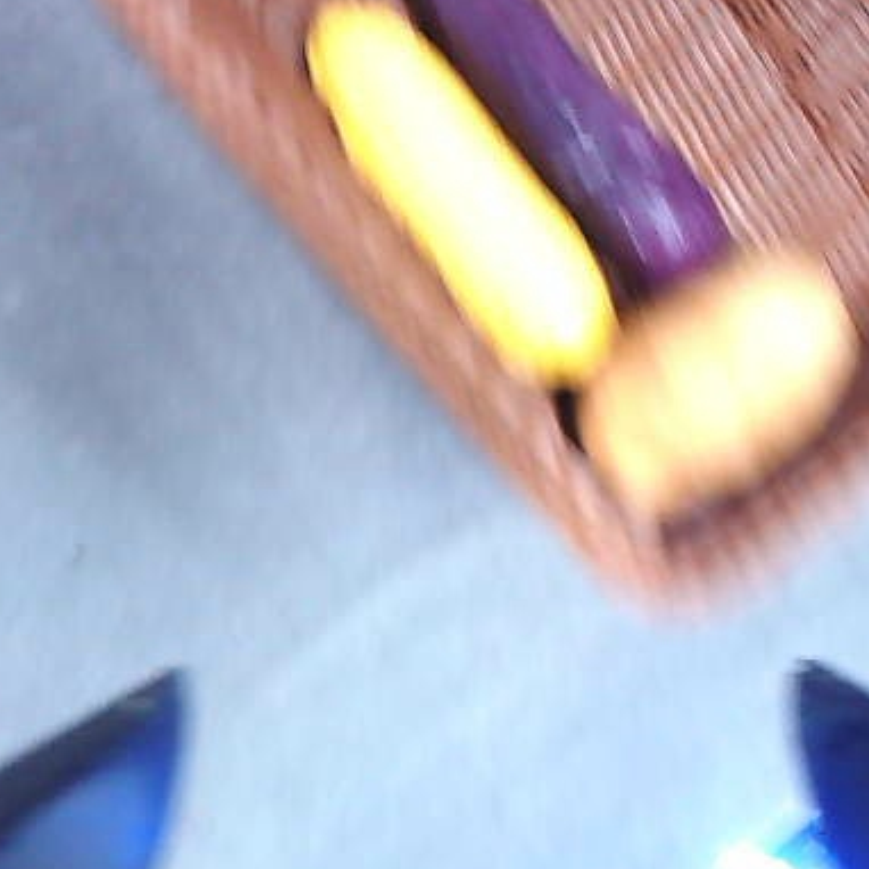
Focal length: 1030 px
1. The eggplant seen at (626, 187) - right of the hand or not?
Yes
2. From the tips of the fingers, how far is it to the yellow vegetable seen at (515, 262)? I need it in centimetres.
Approx. 22.7 cm
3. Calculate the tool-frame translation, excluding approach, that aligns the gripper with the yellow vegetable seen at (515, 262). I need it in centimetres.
0.8 cm to the right and 2.4 cm up
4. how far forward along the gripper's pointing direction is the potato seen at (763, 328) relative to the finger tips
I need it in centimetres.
Approx. 19.9 cm
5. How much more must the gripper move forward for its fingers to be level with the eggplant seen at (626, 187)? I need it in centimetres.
Approx. 23.6 cm
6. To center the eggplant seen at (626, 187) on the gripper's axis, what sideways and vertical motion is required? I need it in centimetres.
4.5 cm to the right and 4.6 cm up
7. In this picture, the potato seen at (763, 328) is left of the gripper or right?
Right
